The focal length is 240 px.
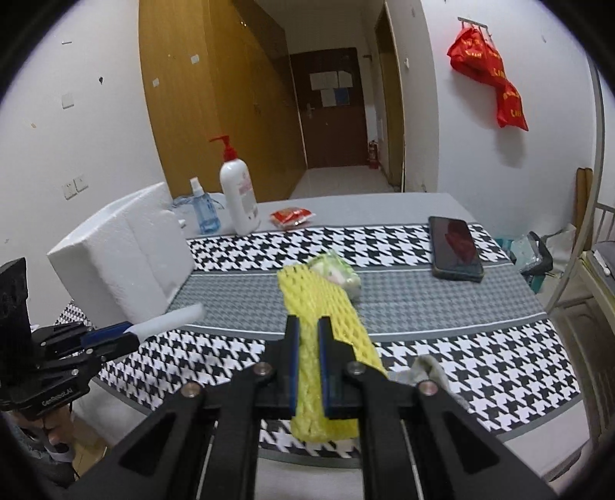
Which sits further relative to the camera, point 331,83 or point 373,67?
point 331,83

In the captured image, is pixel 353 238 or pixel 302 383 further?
pixel 353 238

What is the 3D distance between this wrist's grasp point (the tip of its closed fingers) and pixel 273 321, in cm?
14.7

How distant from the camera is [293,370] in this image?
0.078m

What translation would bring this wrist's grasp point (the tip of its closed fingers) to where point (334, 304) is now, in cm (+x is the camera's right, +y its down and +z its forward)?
(1.5, -1.0, 1.4)

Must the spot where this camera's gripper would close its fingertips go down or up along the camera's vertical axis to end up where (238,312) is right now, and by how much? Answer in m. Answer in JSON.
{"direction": "down", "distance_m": 0.027}

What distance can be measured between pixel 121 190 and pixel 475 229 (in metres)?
1.697

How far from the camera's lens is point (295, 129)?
3116 millimetres

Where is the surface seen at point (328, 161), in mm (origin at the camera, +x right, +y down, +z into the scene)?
(340, -1671, 3684)

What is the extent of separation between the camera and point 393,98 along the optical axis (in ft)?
6.621

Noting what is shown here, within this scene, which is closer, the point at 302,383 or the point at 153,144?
the point at 302,383

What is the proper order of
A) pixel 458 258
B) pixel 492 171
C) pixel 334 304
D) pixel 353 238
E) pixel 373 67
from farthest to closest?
1. pixel 373 67
2. pixel 492 171
3. pixel 353 238
4. pixel 458 258
5. pixel 334 304

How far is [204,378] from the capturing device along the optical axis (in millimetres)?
209

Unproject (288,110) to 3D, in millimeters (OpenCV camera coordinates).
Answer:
(-262, -2071, 2736)

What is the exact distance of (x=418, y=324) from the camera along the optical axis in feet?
0.749

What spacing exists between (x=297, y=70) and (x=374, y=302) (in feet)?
13.013

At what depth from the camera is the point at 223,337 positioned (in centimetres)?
25.3

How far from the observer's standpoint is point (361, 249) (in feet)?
1.175

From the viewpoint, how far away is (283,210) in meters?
0.472

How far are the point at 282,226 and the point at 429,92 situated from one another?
4.153 feet

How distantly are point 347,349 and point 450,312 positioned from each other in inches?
7.95

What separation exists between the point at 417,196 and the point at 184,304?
20.56 inches

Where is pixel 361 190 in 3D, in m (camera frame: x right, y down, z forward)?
(0.631, -0.842, 2.669)

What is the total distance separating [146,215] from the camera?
0.265 m

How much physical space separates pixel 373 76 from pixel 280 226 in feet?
11.055

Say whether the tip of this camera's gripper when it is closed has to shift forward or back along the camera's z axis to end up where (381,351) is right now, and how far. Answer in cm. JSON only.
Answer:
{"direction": "forward", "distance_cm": 8.2}

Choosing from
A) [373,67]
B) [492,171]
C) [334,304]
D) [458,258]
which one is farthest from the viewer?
[373,67]
